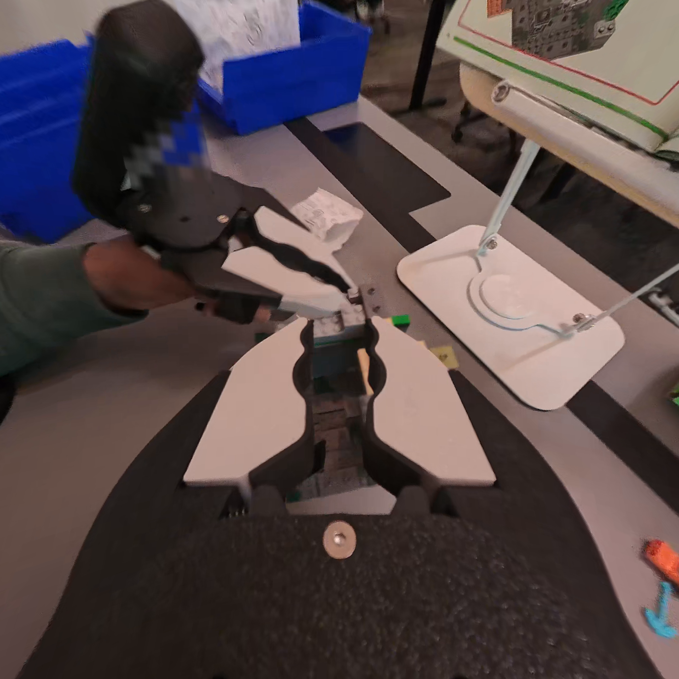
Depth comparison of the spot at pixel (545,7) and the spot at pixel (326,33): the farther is the spot at pixel (326,33).
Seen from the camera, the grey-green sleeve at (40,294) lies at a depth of 20.0 cm.
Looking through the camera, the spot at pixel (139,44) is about 10.4 cm away.
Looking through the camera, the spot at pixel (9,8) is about 61.3 cm away.
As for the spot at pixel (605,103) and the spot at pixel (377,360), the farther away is the spot at pixel (605,103).
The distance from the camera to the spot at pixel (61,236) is 35.0 cm.
